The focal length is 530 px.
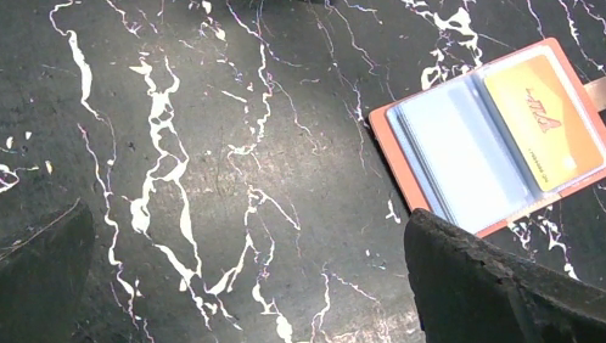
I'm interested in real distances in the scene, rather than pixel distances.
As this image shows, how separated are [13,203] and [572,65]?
1.297ft

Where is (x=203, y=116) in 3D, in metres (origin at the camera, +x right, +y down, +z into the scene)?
(-0.064, -0.036, 0.335)

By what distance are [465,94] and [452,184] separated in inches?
2.51

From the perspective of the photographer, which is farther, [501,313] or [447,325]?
[447,325]

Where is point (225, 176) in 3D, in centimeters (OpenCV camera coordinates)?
(-4.9, 0.3, 33.1)

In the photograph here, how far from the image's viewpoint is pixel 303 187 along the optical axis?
1.115ft

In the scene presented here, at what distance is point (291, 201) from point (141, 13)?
159mm

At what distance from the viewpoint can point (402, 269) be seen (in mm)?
344

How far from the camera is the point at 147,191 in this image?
0.318 metres

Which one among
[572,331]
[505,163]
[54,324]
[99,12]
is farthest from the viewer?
[505,163]

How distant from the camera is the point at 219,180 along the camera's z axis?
329mm

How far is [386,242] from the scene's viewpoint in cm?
34.5

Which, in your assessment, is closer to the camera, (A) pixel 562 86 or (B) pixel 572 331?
(B) pixel 572 331

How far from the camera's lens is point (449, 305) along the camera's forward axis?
0.394ft

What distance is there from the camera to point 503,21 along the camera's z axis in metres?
0.396

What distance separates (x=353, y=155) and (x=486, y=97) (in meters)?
0.100

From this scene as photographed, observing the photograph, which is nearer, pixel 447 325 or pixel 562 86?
pixel 447 325

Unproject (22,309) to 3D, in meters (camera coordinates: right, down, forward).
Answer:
(-0.056, 0.028, 0.101)

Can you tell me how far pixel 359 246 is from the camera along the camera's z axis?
13.41 inches

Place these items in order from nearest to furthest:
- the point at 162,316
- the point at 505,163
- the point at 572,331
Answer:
the point at 572,331 → the point at 162,316 → the point at 505,163

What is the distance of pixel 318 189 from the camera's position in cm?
34.2

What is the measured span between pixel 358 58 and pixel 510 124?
0.364ft

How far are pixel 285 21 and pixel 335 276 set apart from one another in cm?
17.4
